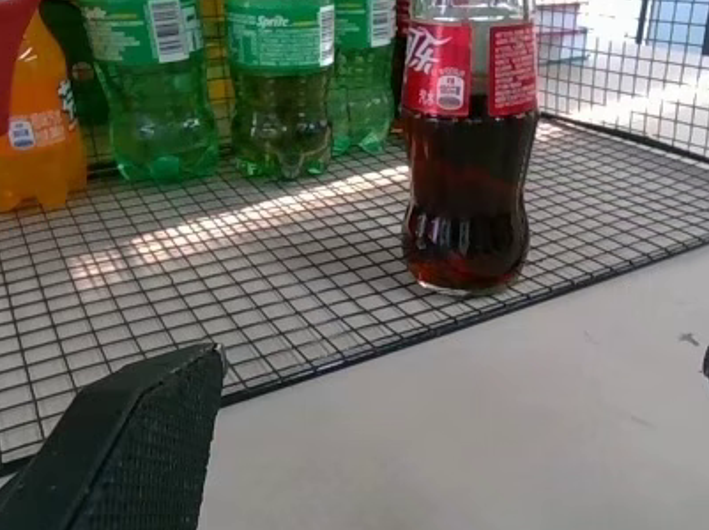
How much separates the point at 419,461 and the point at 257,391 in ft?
0.211

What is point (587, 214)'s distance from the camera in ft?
1.233

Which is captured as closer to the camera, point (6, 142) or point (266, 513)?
point (266, 513)

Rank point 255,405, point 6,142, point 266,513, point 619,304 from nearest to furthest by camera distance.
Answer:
point 266,513 → point 255,405 → point 619,304 → point 6,142

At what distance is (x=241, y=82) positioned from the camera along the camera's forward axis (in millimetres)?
414

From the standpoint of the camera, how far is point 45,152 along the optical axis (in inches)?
15.39

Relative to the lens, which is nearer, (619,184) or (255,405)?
(255,405)

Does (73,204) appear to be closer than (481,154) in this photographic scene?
No

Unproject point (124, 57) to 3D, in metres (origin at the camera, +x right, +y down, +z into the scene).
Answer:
(-0.122, -0.111, 0.392)

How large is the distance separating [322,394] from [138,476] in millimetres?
163

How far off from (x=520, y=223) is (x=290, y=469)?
0.156 metres

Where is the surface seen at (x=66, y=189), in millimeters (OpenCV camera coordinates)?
(-160, -42, 407)

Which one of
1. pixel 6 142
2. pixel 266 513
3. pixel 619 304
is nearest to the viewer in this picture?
pixel 266 513

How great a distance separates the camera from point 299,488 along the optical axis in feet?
0.637

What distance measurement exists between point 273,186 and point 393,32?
14.0cm

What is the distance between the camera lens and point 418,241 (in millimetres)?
305

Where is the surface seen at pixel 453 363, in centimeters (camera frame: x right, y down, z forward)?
(3.6, 3.5, 25.0)

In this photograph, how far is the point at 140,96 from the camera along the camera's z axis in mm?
405

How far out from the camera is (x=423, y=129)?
0.284m

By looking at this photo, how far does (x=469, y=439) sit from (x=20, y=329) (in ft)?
0.583

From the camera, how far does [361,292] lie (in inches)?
11.89

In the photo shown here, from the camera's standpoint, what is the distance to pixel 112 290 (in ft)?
0.999

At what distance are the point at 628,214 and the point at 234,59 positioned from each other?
0.772ft
